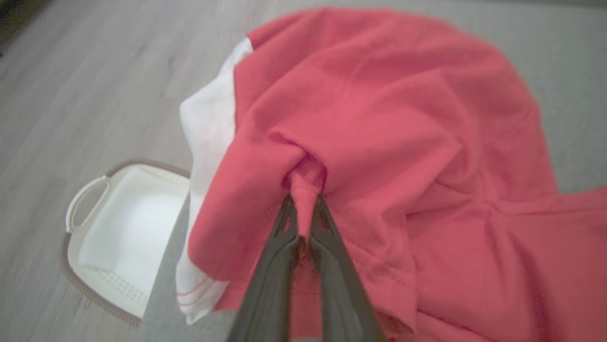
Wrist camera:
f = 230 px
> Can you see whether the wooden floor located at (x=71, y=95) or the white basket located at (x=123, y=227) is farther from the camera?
The wooden floor
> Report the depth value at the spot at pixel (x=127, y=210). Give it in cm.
45.9 centimeters
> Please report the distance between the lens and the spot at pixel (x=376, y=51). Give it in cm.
11.9 centimeters
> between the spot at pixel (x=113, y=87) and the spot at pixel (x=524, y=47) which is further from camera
The spot at pixel (x=113, y=87)
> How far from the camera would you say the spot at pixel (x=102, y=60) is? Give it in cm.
82.1 centimeters
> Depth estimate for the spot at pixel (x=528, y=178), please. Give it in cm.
11.1 centimeters
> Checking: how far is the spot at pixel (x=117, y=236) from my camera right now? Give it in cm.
44.3 centimeters
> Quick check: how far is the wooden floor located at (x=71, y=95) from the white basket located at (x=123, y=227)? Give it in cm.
68.3 centimeters
